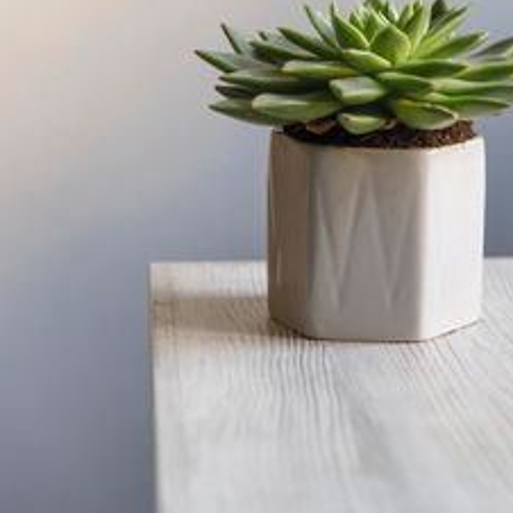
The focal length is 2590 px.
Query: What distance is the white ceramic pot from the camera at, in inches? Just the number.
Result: 38.0
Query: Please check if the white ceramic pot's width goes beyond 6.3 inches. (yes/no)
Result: No.
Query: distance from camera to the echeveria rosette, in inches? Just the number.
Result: 37.9
